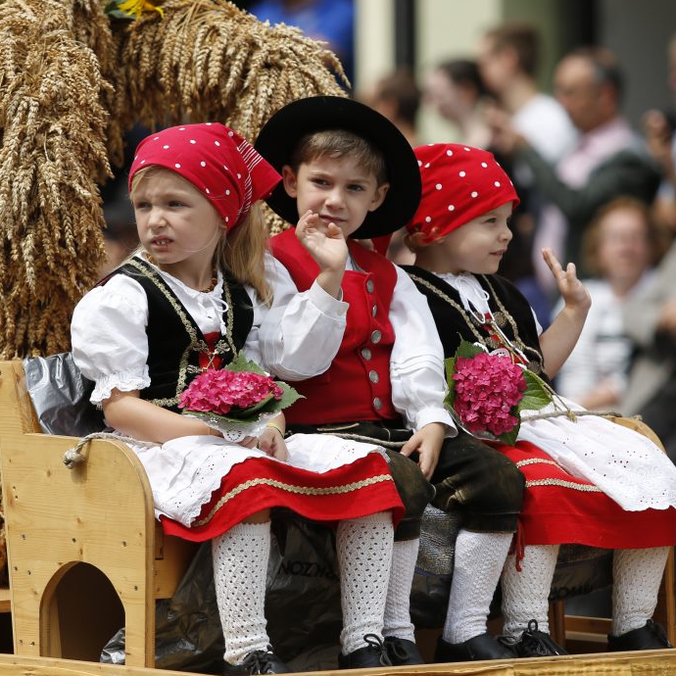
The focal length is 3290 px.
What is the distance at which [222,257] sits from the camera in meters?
8.36

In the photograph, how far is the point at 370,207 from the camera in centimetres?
869

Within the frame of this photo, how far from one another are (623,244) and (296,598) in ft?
24.9

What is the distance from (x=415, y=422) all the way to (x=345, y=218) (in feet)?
1.94

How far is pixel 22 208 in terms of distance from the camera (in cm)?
829

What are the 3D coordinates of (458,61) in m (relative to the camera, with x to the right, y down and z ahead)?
(0.68, -1.56, 18.48)

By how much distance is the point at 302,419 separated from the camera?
327 inches

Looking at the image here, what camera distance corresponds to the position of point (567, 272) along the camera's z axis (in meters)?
8.90

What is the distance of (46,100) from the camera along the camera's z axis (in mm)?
8376

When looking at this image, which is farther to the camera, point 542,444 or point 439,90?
point 439,90

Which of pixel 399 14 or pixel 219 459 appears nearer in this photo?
pixel 219 459

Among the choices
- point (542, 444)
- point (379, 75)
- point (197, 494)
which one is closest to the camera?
point (197, 494)

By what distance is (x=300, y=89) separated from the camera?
31.1 ft

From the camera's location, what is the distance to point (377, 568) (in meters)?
7.52

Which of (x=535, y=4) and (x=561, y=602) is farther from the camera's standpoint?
(x=535, y=4)

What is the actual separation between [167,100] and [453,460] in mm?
1976

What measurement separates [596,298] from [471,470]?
25.2 feet

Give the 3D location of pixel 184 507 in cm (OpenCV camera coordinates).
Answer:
(-33, 37, 716)

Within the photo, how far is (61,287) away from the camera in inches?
335

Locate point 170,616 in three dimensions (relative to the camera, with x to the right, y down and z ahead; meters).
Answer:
(-0.40, 0.66, 7.78)

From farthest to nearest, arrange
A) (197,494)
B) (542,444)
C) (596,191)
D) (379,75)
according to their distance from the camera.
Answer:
1. (379,75)
2. (596,191)
3. (542,444)
4. (197,494)

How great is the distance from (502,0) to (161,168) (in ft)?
45.9

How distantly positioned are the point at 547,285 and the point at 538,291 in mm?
2406
